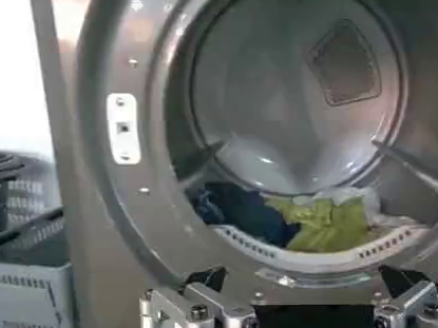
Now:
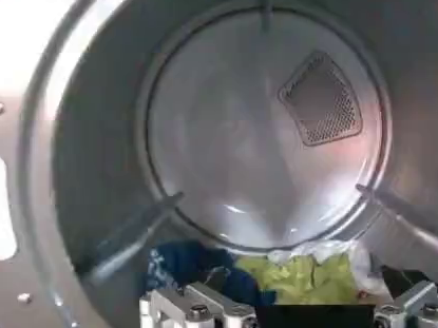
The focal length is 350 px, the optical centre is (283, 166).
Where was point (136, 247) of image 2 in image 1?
[194, 178]
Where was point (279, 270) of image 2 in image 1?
[302, 210]
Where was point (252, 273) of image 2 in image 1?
[280, 210]
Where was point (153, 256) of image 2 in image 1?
[203, 189]
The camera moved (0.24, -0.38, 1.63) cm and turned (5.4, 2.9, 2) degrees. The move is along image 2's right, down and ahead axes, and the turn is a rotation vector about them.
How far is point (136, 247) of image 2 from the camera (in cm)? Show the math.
In image 1: (194, 178)
Lens distortion: small
Without the rotation = (194, 178) rotated by (-5.4, -2.9, -2) degrees = (175, 215)
Parallax in x = 175 - 136 = 39 px
Pixels from centre = 175 - 283 = -108 px
Depth = (focal length · move right - pixels from centre · move ahead) / parallax = (350 · 0.24 - (-108) · 1.63) / 39 = (84 - (-176.04)) / 39 = 260.04 / 39 = 6.7 cm
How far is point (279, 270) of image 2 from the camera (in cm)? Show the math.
In image 1: (302, 210)
Lens distortion: small
Without the rotation = (302, 210) rotated by (-5.4, -2.9, -2) degrees = (287, 244)
Parallax in y = 244 - 270 = -26 px
Pixels from centre = 244 - 166 = 78 px
Depth = (focal length · move down - pixels from centre · move ahead) / parallax = (350 · (-0.38) - 78 · 1.63) / (-26) = (-133 - 127.14) / (-26) = -260.14 / (-26) = 10.0 cm
